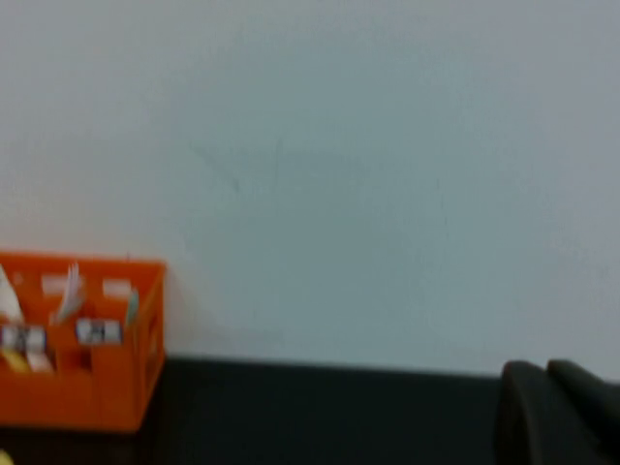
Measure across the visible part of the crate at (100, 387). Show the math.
Actual size ≈ 17.5 cm
Edges: (75, 429), (84, 257)
Size in the image = √((84 − 75)² + (429 − 257)²) = 172 px
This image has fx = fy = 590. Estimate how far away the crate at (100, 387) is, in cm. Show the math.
Depth = focal length × actual size / size in the image = 590 × 17.5 / 172 = 60.0 cm
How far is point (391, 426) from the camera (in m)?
0.610
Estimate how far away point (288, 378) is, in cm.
66.6
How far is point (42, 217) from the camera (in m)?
0.614
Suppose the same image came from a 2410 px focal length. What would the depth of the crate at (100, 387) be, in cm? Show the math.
Depth = focal length × actual size / size in the image = 2410 × 17.5 / 172 = 245.2 cm
